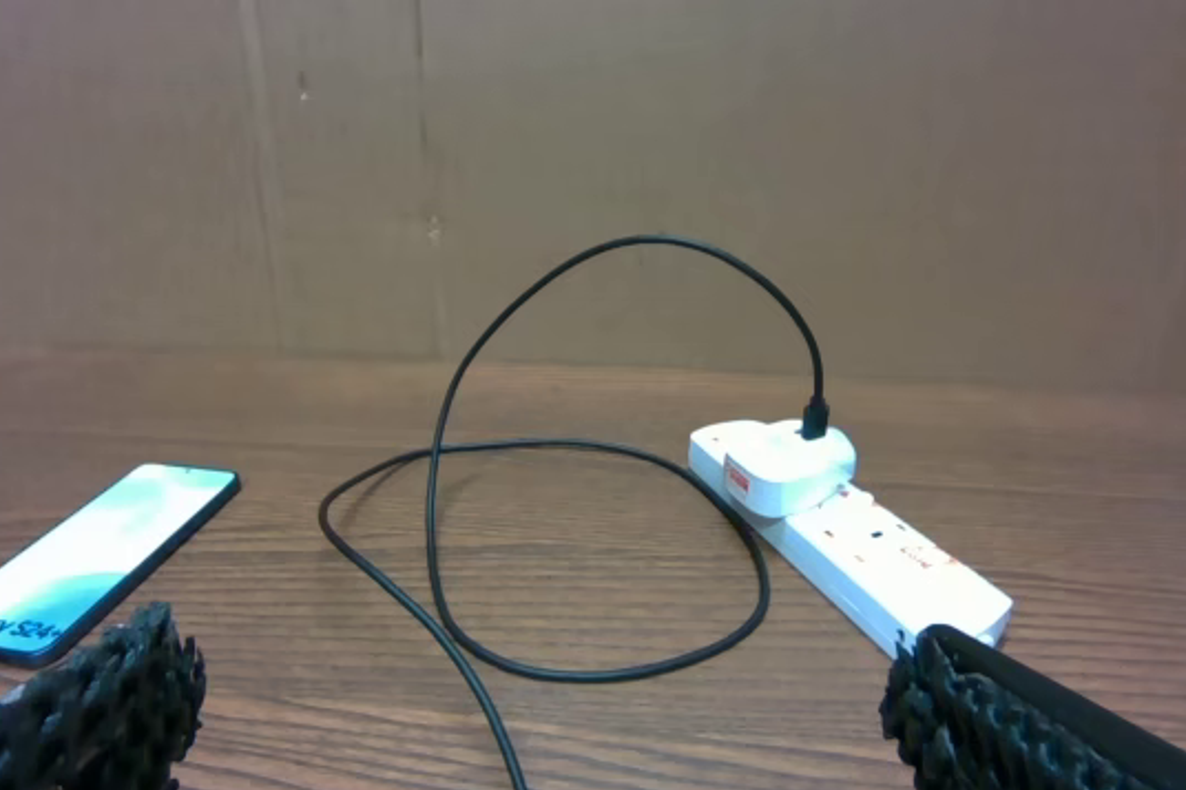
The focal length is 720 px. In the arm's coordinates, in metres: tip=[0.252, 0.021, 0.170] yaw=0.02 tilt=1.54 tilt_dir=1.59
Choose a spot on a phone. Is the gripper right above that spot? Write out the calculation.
Phone: pixel (29, 609)
Where the gripper would land: below the picture
Gap right in the picture ≈ -0.261 m
Gap up in the picture ≈ 0.195 m
Picture right, in the arm's axes = (cos(yaw), sin(yaw)) = (cos(0.02), sin(0.02)) = (1.000, 0.020)
Picture up, in the arm's axes = (-sin(yaw), cos(yaw)) = (-0.020, 1.000)
Move = gap right × picture right + gap up × picture up = -0.261 × (1.000, 0.020) + 0.195 × (-0.020, 1.000) = (-0.265, 0.190) m
New position = tip + move = (0.252, 0.021) + (-0.265, 0.190) = (-0.013, 0.211) m
Distance to move = √((-0.265)² + 0.190²) = 0.326 m
Lined up (within 0.02 m)? 0.326 ≥ 0.02, so no
